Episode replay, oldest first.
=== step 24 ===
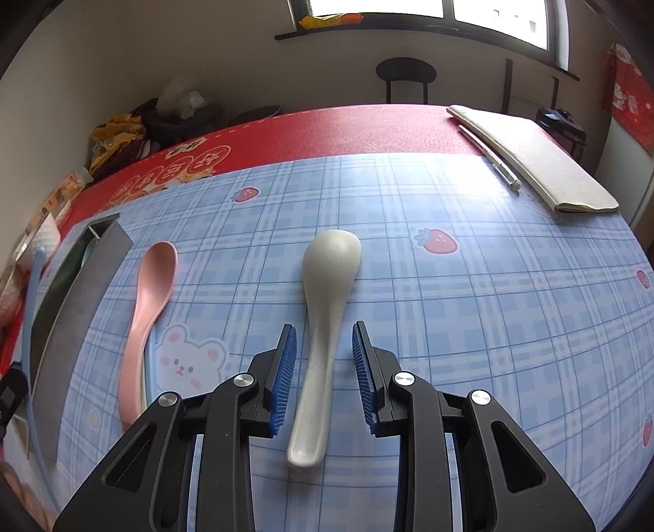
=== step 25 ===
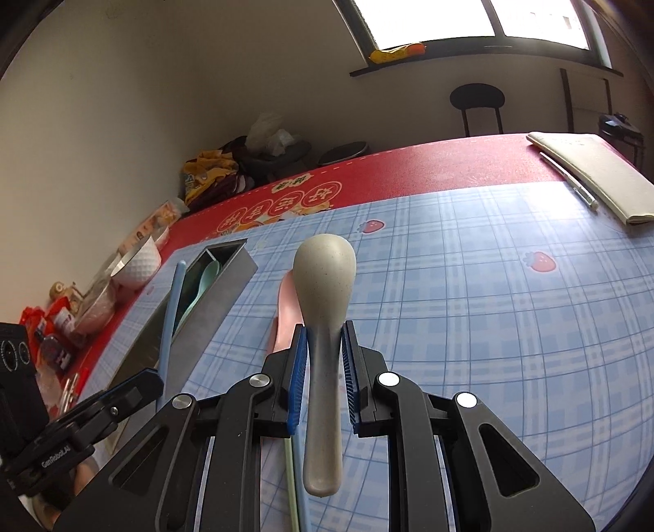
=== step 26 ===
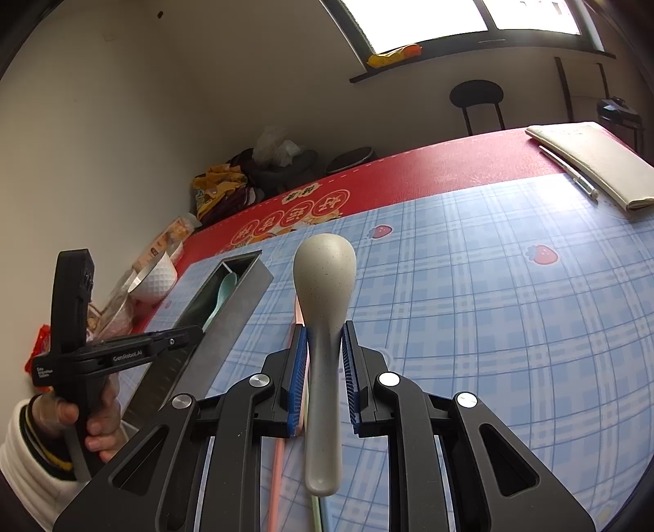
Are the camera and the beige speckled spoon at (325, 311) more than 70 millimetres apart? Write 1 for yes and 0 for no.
1
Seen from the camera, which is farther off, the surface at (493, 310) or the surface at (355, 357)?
The surface at (493, 310).
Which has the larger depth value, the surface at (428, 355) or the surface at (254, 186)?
The surface at (254, 186).
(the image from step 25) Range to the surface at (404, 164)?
367 millimetres.
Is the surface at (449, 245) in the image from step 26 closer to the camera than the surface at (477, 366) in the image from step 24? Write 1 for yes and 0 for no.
0
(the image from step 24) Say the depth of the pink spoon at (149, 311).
151 millimetres.
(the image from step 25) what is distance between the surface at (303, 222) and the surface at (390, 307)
206 millimetres.
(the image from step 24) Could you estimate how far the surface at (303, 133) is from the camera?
314 millimetres.
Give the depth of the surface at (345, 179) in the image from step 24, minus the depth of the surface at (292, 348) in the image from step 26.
125 millimetres.
